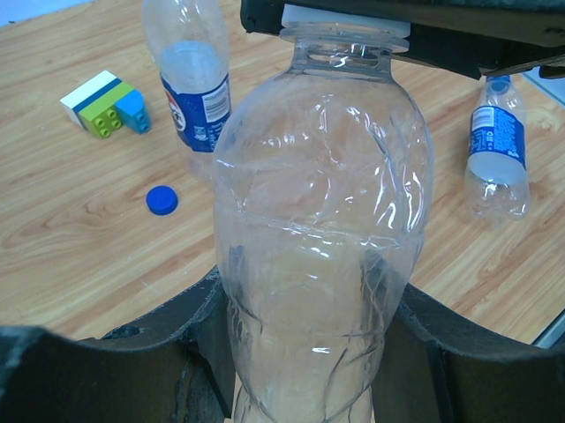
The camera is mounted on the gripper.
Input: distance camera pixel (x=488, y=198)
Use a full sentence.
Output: From the lens, pixel (x=488, y=198) is about 383 mm away.
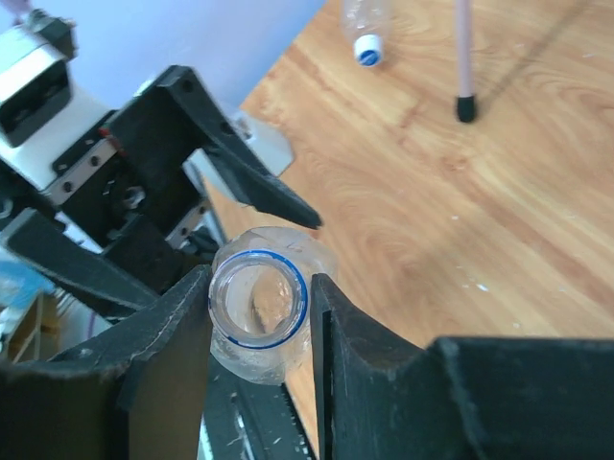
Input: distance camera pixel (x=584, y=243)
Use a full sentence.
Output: From the lens, pixel (x=584, y=243) is about 312 mm away.
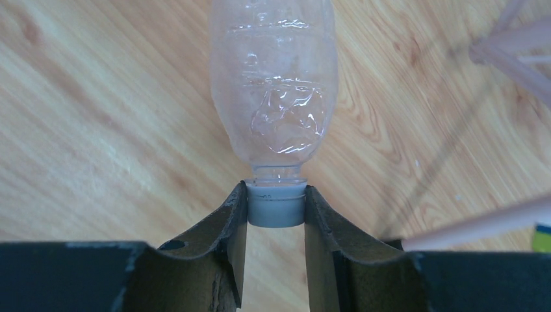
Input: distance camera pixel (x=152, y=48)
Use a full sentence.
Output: From the lens, pixel (x=152, y=48) is about 167 mm away.
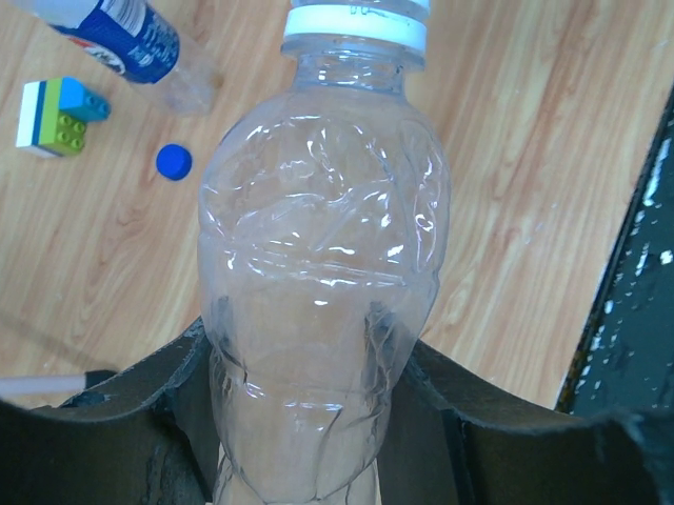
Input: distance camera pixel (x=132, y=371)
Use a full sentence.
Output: From the lens, pixel (x=132, y=371) is about 86 mm away.
